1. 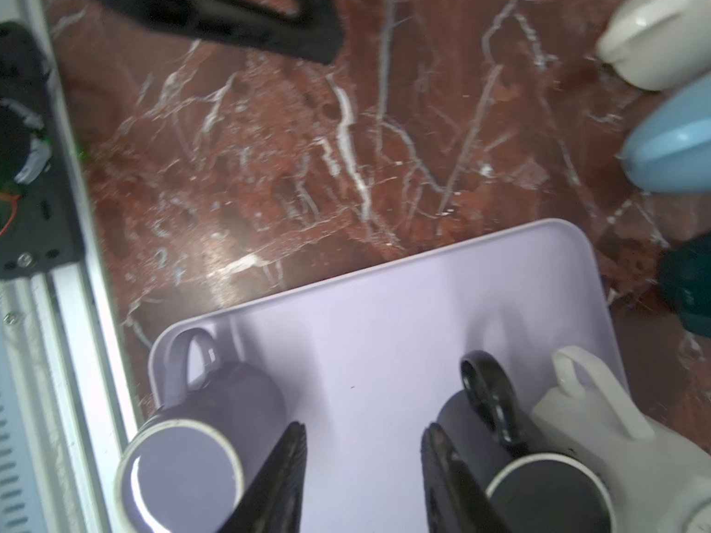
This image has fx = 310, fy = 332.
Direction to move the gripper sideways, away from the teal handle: left.
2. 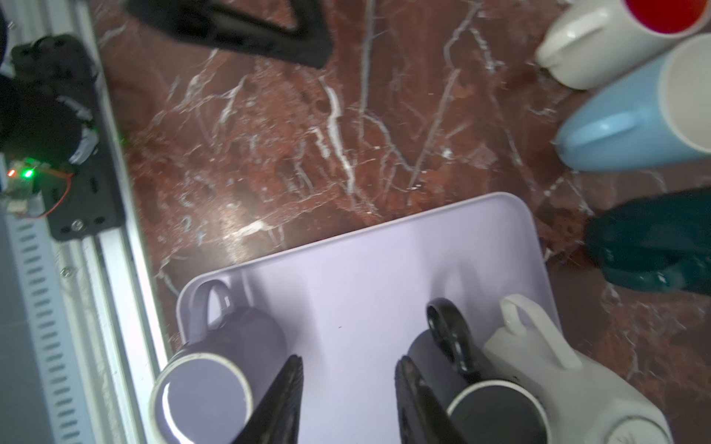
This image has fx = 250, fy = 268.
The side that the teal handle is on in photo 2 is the right.
